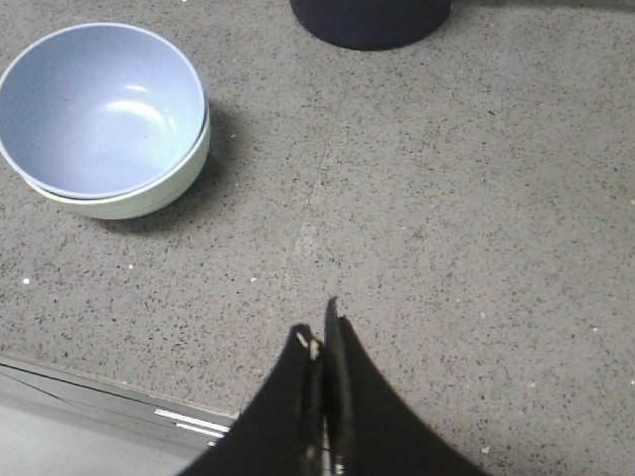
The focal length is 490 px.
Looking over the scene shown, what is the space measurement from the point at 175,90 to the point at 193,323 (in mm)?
172

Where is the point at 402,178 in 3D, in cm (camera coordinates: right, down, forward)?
(6.4, -4.5, 37.4)

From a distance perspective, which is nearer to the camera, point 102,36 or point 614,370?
point 614,370

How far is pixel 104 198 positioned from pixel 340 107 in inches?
8.04

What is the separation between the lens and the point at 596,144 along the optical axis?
38.1cm

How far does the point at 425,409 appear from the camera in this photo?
29.1cm

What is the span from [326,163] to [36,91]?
20.9 cm

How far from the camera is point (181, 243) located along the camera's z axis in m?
0.356

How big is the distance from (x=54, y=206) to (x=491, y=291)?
322 mm

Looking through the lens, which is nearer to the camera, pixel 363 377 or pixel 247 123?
pixel 363 377

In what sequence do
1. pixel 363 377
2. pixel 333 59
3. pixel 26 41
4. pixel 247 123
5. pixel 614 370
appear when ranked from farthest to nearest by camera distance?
pixel 26 41
pixel 333 59
pixel 247 123
pixel 614 370
pixel 363 377

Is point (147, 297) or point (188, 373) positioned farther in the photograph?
point (147, 297)

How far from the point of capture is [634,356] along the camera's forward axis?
0.984 feet

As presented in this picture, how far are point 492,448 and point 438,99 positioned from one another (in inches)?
10.51

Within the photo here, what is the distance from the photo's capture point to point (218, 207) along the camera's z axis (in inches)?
14.54

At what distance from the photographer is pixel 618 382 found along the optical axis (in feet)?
0.961

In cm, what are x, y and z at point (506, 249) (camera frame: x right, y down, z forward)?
(12.8, 0.7, 34.0)

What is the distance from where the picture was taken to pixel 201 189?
379 millimetres

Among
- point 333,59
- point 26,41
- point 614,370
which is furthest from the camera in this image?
point 26,41

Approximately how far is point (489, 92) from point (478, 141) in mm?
55

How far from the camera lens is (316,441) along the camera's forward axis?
8.7cm

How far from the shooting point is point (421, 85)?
0.422 meters

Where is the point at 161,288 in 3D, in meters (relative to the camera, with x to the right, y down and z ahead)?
(-0.106, 0.034, 0.338)
